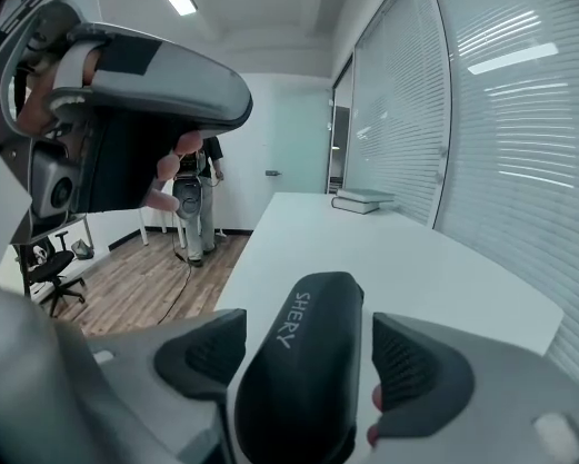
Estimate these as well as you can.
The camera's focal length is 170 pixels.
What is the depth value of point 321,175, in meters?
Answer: It's roughly 2.379 meters from the lens.
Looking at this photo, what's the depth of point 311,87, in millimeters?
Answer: Maybe 1935 millimeters.
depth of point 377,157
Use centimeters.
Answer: Approximately 91.7 centimeters.
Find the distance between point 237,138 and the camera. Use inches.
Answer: It's roughly 87.4 inches from the lens.
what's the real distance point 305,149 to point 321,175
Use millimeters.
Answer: Approximately 448 millimeters.
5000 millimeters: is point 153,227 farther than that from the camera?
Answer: no
